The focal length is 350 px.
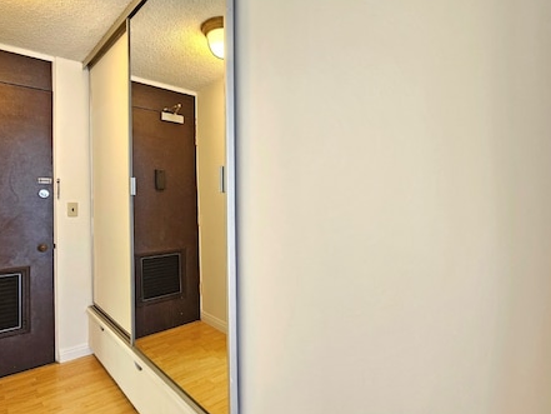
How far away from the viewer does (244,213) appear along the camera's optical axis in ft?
4.28

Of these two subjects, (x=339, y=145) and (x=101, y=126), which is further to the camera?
(x=101, y=126)

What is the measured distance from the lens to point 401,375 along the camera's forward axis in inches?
32.1

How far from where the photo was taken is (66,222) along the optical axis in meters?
2.82

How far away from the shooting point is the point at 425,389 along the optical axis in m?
0.77

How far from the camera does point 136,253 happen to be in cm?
221

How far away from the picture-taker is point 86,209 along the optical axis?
2.92 metres

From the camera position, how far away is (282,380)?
3.74 ft

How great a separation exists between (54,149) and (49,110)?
0.31m

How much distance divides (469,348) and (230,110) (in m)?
1.05

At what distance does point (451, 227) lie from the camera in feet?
2.38

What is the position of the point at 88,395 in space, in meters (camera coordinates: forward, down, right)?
(2.34, 1.26, -1.26)

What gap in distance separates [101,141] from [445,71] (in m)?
2.60

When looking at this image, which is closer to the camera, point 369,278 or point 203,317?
point 369,278

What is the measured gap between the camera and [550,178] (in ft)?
1.97

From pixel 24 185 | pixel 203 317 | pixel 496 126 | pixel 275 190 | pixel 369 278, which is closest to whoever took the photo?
pixel 496 126

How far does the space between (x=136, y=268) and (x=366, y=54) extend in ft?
6.24

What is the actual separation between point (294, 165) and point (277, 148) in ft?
0.33

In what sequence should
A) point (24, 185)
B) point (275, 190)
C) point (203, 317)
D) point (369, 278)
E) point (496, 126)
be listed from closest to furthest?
point (496, 126) < point (369, 278) < point (275, 190) < point (203, 317) < point (24, 185)

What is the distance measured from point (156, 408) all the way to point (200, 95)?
1.60m

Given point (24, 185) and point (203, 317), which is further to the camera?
point (24, 185)

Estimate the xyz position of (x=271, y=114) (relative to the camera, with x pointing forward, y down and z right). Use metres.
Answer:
(1.16, -0.31, -0.01)

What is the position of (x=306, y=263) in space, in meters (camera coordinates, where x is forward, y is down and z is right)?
(1.05, 0.17, 0.09)
